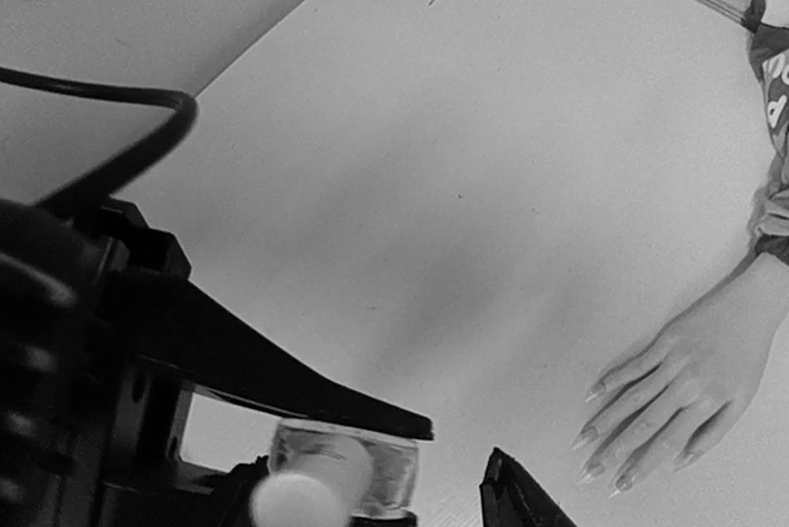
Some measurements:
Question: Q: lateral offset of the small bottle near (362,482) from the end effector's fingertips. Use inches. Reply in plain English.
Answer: Looks like 0.2 in left.

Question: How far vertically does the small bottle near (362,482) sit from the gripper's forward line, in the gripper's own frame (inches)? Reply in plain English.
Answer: Roughly 0.2 in down.

